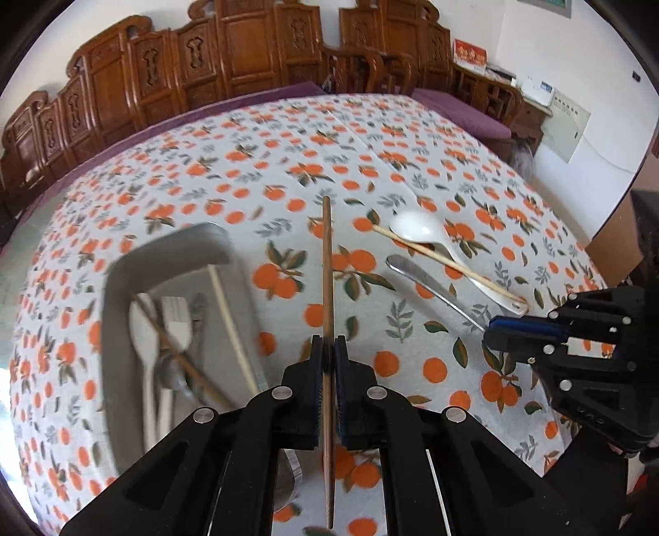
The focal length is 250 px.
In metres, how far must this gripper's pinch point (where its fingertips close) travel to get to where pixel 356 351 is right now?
0.065

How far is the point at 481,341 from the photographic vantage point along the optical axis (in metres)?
0.192

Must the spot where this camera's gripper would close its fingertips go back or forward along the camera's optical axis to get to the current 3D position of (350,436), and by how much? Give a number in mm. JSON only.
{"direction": "back", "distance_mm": 65}

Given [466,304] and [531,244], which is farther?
[531,244]

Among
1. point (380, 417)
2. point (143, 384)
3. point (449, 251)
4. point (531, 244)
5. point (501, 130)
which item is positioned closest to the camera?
point (380, 417)

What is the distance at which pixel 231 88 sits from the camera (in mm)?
852

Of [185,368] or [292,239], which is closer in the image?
[185,368]

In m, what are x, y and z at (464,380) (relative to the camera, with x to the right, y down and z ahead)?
(0.110, 0.081, 0.174)

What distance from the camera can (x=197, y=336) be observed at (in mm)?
187

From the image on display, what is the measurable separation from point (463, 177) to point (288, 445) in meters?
0.411

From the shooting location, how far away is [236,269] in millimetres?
225

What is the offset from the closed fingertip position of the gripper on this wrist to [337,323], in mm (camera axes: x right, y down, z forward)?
(7, -1, 71)

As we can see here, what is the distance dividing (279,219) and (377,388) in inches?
8.72

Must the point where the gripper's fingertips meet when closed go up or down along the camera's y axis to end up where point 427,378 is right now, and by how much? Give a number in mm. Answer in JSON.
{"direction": "down", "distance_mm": 41}

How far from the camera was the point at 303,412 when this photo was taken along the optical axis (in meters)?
0.074

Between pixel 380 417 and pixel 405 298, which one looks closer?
pixel 380 417

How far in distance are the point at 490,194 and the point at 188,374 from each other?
44.0 centimetres

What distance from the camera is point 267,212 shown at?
0.888 feet

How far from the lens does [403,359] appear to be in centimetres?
18.5

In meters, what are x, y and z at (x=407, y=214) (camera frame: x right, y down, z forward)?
(0.081, -0.068, 0.248)

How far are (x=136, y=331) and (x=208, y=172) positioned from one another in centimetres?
25.3

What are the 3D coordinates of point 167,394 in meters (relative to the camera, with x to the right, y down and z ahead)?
(-0.127, 0.089, 0.154)

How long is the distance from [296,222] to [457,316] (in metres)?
0.186

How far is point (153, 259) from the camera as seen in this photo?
187 mm

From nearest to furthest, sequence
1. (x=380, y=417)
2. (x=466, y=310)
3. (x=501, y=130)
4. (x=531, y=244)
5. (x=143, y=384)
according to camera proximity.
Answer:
(x=380, y=417), (x=143, y=384), (x=466, y=310), (x=531, y=244), (x=501, y=130)

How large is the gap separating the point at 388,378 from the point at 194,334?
6.33 inches

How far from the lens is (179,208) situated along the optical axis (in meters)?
0.279
